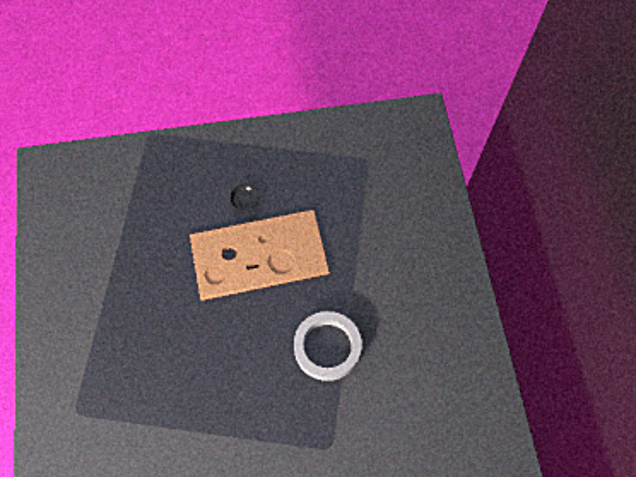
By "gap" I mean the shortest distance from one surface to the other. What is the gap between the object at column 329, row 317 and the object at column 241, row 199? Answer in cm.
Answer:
21.6
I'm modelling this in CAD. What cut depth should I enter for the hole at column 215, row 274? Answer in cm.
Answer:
0.4
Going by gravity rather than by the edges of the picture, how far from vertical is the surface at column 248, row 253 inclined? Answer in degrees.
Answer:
89
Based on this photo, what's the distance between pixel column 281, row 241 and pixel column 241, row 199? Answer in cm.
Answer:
10.8
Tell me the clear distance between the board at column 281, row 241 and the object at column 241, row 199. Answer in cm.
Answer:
2.1
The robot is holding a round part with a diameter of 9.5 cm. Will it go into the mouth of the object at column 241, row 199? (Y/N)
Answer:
N
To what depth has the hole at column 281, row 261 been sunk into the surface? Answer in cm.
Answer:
0.4
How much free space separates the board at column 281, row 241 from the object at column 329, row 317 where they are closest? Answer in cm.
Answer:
6.9
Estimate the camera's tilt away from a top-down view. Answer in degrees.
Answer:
25
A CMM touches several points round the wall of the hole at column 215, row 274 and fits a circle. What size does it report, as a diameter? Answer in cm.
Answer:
3.4
